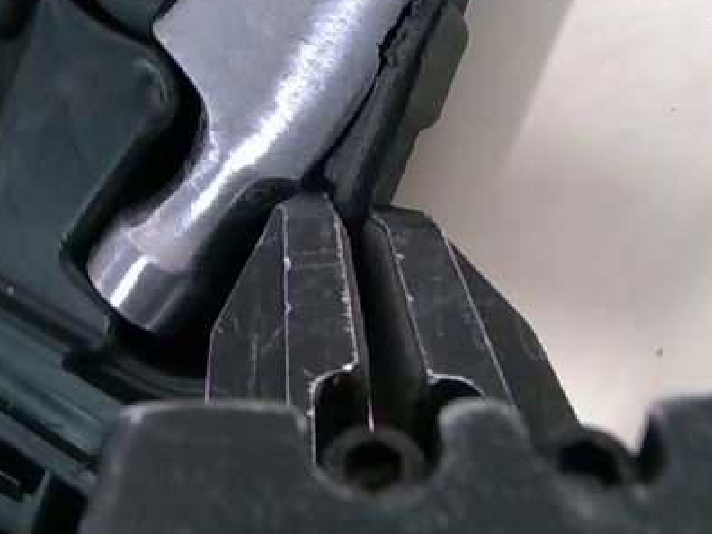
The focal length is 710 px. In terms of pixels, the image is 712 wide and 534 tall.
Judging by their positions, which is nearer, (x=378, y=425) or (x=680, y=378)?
(x=378, y=425)

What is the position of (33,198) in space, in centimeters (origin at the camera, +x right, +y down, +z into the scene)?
(-5.6, -1.2, 11.8)

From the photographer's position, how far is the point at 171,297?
116 mm

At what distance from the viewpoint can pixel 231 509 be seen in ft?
0.152

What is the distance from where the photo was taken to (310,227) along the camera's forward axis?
0.086 m

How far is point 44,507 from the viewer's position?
0.129 metres

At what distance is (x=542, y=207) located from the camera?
4.90 inches

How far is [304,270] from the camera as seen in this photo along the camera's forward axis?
7.7 cm

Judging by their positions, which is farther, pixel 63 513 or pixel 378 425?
pixel 63 513

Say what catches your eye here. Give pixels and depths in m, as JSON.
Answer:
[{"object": "hammer", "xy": [286, 62], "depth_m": 0.106}]

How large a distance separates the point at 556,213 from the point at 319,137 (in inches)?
1.76

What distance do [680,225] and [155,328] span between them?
0.290 feet

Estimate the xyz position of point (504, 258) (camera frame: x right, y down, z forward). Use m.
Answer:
(0.025, -0.002, 0.126)

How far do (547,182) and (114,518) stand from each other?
3.82 inches

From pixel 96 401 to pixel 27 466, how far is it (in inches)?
1.16

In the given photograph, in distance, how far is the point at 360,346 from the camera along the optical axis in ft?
0.219

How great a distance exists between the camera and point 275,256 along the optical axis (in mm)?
80
